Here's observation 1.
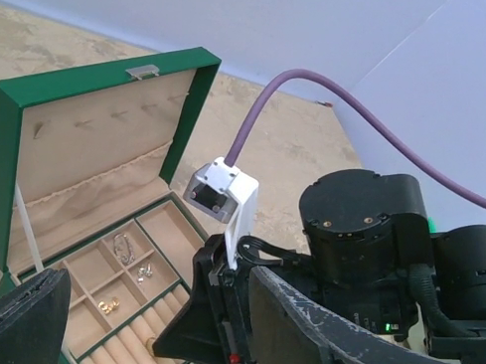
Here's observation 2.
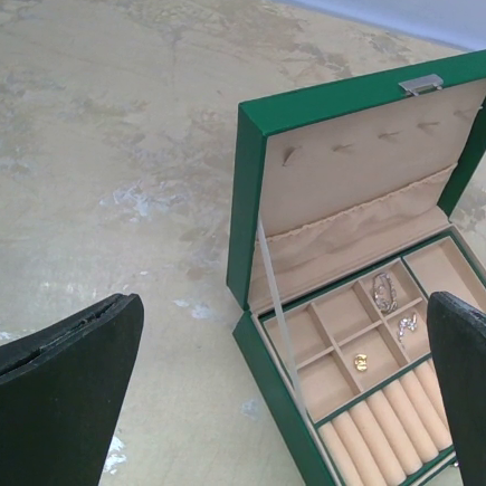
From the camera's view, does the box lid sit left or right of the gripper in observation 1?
Left.
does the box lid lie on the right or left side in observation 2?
Right.
